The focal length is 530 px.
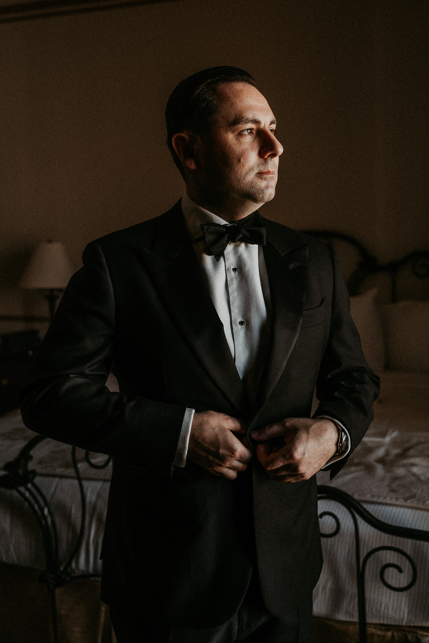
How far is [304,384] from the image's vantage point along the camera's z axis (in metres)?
1.09

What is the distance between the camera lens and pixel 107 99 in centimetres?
409

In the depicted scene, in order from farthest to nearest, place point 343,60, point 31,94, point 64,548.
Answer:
1. point 31,94
2. point 343,60
3. point 64,548

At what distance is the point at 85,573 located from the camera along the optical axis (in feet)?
6.05

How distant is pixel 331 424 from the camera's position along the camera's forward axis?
103 centimetres

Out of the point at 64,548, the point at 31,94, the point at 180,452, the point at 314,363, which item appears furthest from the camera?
the point at 31,94

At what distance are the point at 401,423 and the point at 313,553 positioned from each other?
5.04ft

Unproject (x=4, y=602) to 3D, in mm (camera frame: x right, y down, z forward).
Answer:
(-785, 1051, 1983)

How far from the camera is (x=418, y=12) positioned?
11.3 feet

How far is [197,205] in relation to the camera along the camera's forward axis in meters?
1.14

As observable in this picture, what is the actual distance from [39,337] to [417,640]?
137 inches

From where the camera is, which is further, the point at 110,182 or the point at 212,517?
the point at 110,182

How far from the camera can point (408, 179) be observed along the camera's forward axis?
3.57 metres

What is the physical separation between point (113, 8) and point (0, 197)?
1731 mm

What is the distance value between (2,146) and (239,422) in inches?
164

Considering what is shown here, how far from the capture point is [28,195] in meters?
4.37

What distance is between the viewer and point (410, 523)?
1658mm

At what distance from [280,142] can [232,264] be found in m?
3.08

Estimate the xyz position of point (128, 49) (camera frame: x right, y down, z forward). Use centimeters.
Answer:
(-65, -206, 401)

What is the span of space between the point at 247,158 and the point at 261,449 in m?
0.56

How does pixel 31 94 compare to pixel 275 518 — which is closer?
pixel 275 518

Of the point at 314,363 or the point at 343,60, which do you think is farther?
the point at 343,60

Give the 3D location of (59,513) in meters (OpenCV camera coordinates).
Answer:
(-0.56, 0.69, 1.90)
